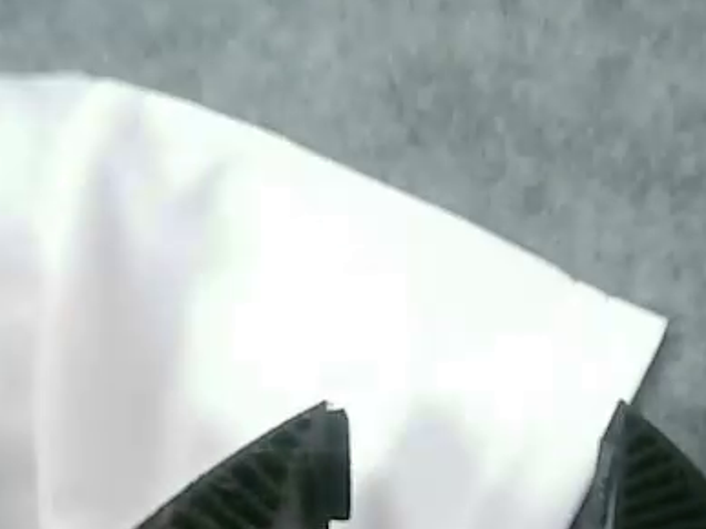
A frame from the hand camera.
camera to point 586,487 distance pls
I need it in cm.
12.8
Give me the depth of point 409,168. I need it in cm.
14.2
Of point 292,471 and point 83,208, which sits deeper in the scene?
point 83,208
